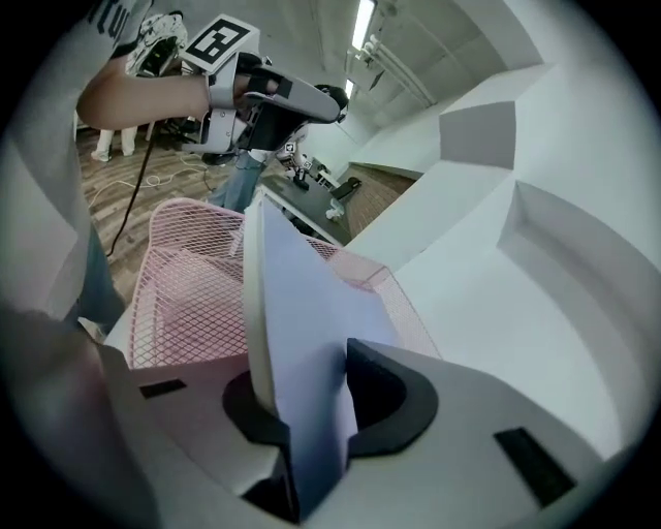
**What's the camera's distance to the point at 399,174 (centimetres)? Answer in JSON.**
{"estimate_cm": 117.3}

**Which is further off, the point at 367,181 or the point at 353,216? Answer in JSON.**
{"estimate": "point at 367,181"}

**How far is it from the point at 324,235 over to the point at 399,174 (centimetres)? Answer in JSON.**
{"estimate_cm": 84.4}

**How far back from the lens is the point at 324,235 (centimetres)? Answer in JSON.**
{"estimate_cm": 110.0}

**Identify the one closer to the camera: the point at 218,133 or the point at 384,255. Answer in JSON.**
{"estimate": "point at 218,133"}

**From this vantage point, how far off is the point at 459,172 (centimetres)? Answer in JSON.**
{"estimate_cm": 43.1}

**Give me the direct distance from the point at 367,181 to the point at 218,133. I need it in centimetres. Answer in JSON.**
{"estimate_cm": 227.5}

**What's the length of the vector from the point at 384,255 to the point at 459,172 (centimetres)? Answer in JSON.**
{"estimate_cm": 43.0}

